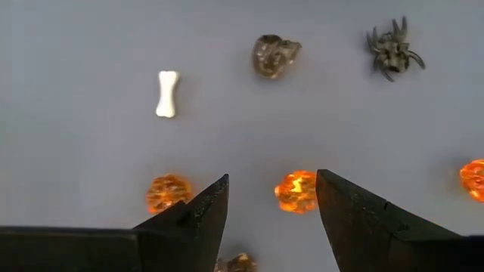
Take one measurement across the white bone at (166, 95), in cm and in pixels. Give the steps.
Physical span ≈ 2.4 cm
Edges: (165, 116), (169, 71)
Span in pixels = sqrt((169 - 165)^2 + (116 - 71)^2) = 45 px
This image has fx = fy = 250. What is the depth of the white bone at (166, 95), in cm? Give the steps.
Depth = focal length * physical span / span in pixels = 250 * 2.4 / 45 = 13.3 cm
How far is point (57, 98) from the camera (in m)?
0.136
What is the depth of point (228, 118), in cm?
13.3
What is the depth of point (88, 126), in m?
0.135
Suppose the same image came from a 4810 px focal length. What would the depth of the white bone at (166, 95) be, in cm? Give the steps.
Depth = focal length * physical span / span in pixels = 4810 * 2.4 / 45 = 256.5 cm
